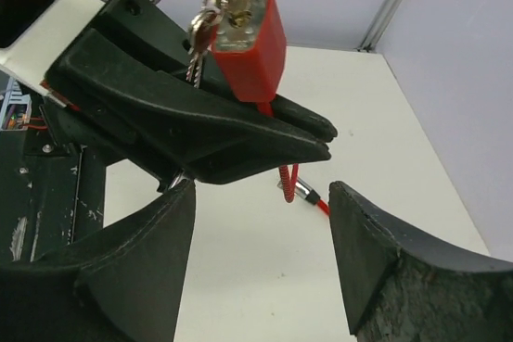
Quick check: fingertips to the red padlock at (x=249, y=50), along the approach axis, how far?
18 millimeters

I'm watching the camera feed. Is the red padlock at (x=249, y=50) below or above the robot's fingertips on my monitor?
Above

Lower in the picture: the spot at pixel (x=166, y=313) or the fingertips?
The spot at pixel (x=166, y=313)

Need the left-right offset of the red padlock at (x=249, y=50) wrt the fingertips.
Left 4 millimeters

